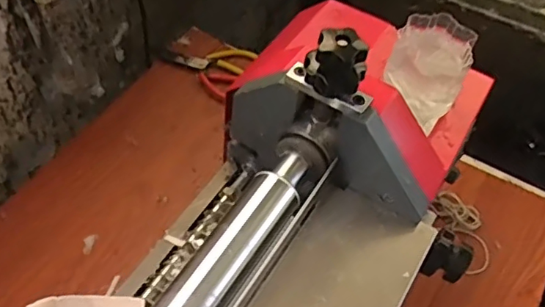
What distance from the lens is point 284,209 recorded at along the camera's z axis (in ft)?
1.435

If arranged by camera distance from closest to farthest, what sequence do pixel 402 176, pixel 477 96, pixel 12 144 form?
pixel 402 176 < pixel 477 96 < pixel 12 144

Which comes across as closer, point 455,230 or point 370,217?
point 370,217

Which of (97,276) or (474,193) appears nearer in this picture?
(97,276)

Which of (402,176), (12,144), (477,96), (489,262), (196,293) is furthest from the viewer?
(12,144)

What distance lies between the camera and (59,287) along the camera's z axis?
0.602 m

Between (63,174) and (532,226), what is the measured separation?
0.602 m

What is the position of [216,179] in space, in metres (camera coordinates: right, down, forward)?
(-0.058, 0.027, 0.553)

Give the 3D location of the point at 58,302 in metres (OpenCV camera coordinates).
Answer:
(-0.170, 0.118, 0.415)

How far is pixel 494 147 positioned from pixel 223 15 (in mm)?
652

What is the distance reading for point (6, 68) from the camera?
71.0 cm

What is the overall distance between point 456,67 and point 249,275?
0.280m

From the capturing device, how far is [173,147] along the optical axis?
73.9 centimetres

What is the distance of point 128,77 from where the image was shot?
994 mm

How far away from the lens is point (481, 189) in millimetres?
735

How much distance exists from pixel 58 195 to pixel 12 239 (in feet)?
0.248

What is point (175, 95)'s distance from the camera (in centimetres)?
79.3

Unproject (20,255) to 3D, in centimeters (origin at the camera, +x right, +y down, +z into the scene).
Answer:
(-30.0, 12.0, 62.0)

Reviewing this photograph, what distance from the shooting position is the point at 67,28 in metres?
0.788

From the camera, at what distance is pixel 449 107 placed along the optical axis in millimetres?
567

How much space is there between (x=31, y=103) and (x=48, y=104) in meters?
0.023

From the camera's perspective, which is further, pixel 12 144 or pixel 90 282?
pixel 12 144

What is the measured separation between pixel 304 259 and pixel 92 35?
56.9 centimetres
